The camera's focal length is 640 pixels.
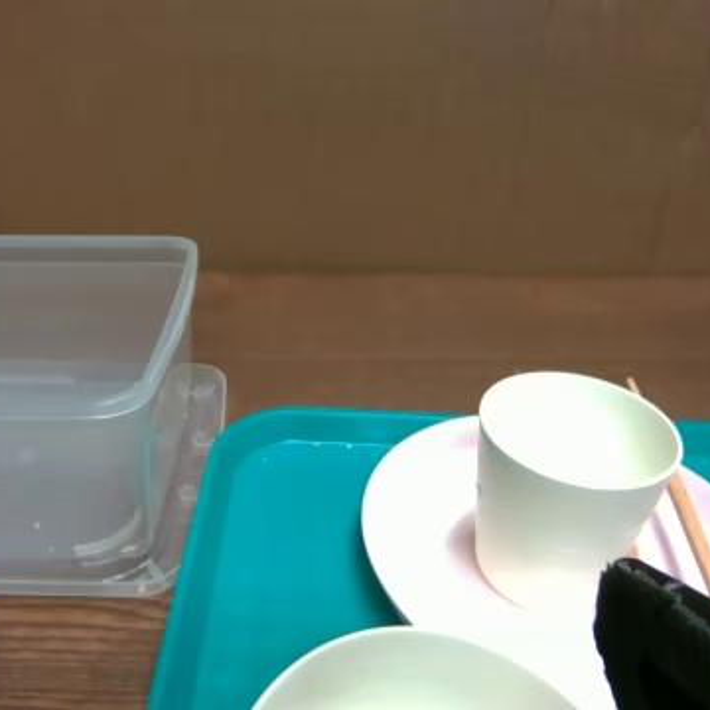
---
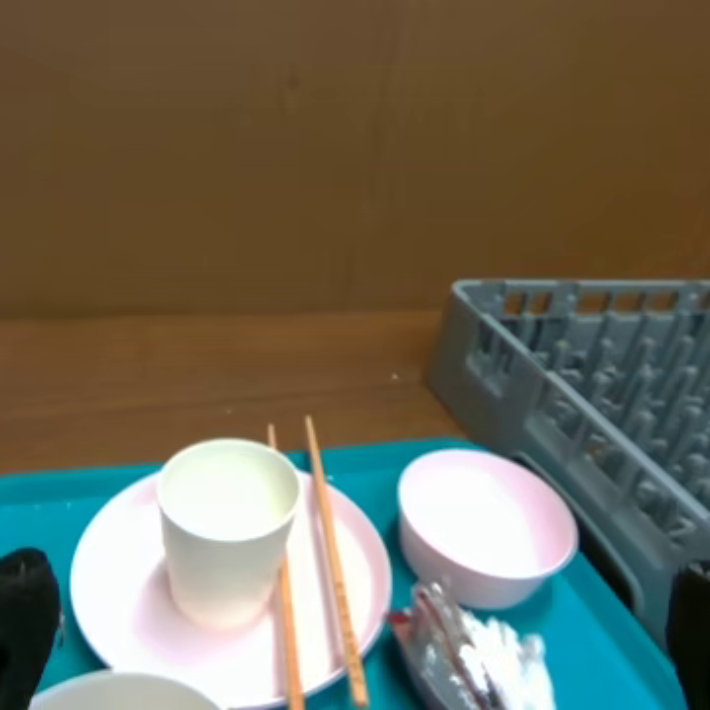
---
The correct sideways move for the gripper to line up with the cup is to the left.
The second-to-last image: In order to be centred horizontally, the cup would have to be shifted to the left.
